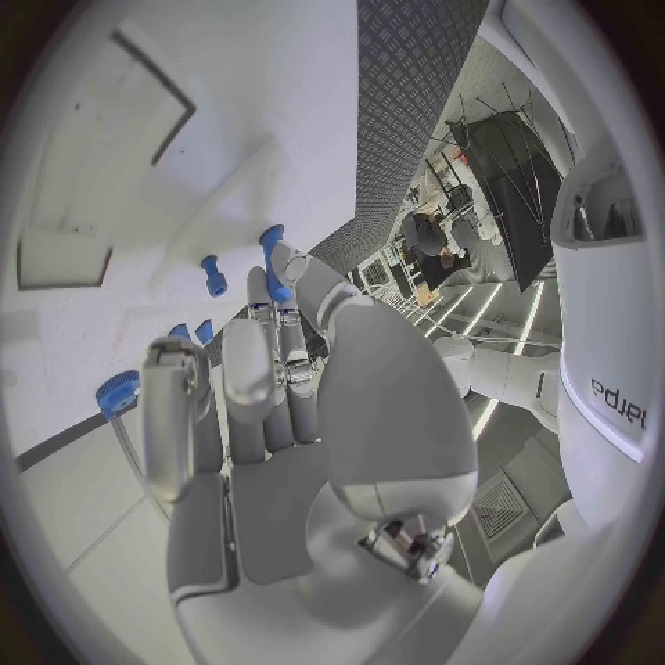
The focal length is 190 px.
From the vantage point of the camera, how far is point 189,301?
13.0cm

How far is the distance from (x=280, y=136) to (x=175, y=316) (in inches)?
5.52

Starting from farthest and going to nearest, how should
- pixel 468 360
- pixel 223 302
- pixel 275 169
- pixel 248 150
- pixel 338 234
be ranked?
pixel 468 360 → pixel 338 234 → pixel 223 302 → pixel 275 169 → pixel 248 150

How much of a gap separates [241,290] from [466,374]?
46.7 centimetres

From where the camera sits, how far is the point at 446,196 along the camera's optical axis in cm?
161.9

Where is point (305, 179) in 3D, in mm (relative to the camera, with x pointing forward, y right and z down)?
(110, -14, -83)

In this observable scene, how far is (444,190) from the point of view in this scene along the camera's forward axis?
5.176 feet

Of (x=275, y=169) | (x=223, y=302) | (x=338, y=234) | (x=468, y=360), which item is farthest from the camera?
(x=468, y=360)

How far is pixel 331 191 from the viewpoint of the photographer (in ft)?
0.470

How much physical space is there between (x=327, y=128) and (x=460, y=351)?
1.456 ft

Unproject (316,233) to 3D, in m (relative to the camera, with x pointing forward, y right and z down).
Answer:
(0.196, -0.010, -0.088)

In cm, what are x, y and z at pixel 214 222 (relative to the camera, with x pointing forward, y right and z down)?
(8.6, -6.3, -4.9)

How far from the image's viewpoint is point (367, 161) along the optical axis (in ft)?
0.457

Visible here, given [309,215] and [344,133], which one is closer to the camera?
[344,133]

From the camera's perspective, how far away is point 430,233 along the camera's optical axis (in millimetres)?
1448

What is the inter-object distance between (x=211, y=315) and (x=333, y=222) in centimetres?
16.1

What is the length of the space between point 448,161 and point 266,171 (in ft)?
7.919

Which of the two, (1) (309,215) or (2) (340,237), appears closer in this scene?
(1) (309,215)

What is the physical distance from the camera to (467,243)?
176.5cm

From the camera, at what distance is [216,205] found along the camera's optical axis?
79 mm

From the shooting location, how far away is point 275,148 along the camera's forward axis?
75mm

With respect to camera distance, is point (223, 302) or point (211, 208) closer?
point (211, 208)
